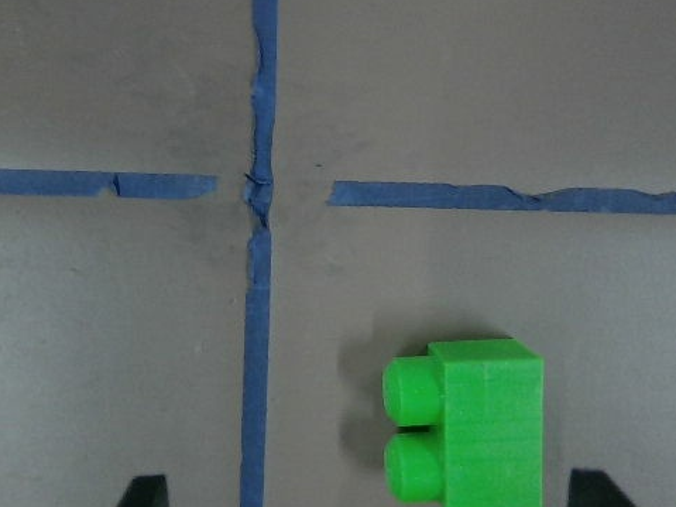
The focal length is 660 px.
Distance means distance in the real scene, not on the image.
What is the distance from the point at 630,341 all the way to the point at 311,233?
14.3cm

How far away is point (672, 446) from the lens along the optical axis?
29.0 centimetres

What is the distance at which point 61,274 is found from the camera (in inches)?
10.23

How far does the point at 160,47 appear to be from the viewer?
251 millimetres

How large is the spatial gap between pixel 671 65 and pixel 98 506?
299 mm

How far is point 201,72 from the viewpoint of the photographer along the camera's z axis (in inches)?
10.00

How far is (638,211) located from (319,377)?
0.149 metres

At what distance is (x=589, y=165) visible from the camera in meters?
0.271

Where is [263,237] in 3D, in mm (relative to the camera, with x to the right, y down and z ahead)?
(-30, -6, 264)

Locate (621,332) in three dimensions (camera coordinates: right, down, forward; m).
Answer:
(0.120, 0.033, 0.281)

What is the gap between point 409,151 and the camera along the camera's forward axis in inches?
10.41

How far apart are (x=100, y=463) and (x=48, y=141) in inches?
5.28

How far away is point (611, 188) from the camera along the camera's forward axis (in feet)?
0.895

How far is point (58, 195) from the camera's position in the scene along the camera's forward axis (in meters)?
0.256

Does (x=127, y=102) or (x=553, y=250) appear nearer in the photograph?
(x=127, y=102)

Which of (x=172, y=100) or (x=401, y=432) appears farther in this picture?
(x=401, y=432)

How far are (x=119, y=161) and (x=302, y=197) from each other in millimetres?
74

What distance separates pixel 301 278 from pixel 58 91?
12.0cm

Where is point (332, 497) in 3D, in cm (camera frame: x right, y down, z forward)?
(-0.2, 10.5, 28.1)

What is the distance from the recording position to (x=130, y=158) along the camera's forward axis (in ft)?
0.840
